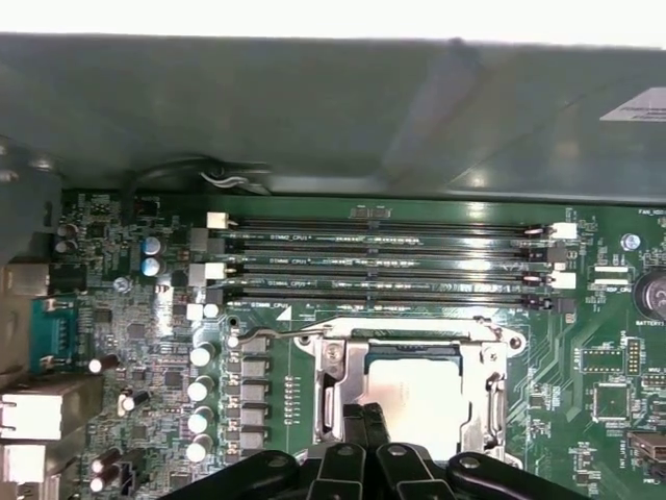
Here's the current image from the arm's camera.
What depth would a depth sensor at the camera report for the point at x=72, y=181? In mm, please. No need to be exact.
168
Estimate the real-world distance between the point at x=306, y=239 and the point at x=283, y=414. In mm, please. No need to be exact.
78
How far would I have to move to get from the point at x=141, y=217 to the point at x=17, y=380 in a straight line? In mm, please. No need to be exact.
81
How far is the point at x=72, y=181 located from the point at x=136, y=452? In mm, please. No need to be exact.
119
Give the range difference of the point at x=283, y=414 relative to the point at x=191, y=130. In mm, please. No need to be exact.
80
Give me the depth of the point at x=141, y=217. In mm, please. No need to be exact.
183
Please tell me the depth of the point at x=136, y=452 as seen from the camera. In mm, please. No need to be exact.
178
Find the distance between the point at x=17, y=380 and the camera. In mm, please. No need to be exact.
163
